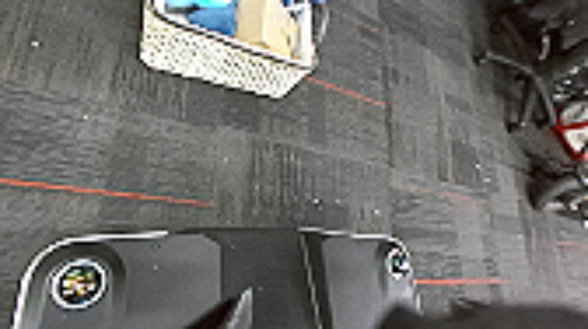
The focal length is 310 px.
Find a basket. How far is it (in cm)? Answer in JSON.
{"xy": [190, 50], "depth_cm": 69.4}
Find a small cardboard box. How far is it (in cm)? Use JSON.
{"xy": [267, 26], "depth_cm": 70.5}
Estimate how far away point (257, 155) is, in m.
0.85
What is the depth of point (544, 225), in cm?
163.0
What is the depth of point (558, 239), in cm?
168.3
